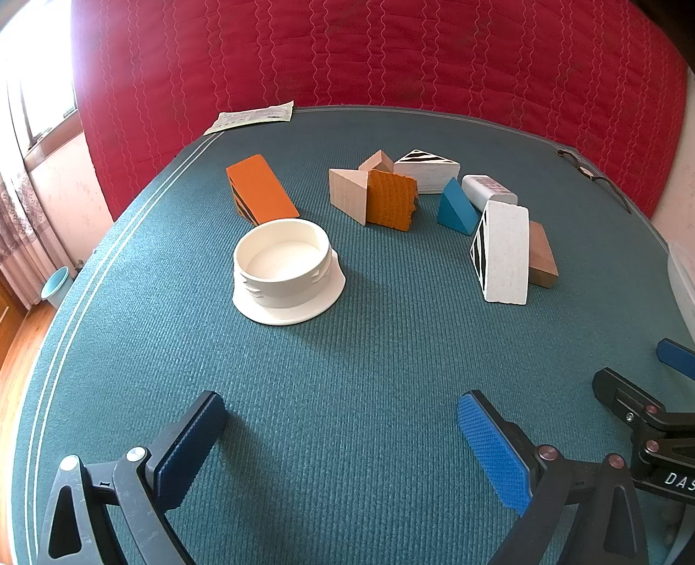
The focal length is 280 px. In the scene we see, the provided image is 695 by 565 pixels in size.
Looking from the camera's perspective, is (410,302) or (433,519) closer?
(433,519)

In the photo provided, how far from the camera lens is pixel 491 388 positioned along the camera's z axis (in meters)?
0.113

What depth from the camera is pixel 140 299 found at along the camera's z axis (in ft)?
0.492

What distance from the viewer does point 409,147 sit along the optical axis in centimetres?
30.4

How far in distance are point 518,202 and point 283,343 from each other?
246 millimetres

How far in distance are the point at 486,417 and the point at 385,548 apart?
0.062m

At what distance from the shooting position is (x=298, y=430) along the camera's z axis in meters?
0.102

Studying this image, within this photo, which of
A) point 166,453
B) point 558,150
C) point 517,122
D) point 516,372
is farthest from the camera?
point 517,122

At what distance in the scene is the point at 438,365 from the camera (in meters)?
0.122

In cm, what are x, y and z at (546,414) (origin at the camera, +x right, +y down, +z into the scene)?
(9.7, 6.0, 10.0)

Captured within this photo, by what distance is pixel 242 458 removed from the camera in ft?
0.303

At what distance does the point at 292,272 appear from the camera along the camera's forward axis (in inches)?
5.73

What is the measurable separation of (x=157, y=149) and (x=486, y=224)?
2.244ft

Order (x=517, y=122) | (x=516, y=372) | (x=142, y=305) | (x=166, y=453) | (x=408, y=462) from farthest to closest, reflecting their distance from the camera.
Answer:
1. (x=517, y=122)
2. (x=142, y=305)
3. (x=516, y=372)
4. (x=408, y=462)
5. (x=166, y=453)

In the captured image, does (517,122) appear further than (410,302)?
Yes

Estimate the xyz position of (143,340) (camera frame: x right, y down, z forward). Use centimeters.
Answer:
(-11.7, 3.0, 12.9)

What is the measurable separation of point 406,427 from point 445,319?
0.061 meters

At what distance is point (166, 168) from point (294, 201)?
230 mm

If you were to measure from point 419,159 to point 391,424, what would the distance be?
19.0cm

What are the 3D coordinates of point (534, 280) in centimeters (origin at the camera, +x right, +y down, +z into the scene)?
(12.1, -0.4, 15.5)

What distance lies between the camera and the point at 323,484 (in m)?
0.087

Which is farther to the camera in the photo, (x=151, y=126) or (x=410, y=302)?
(x=151, y=126)

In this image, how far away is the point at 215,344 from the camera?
0.423 feet
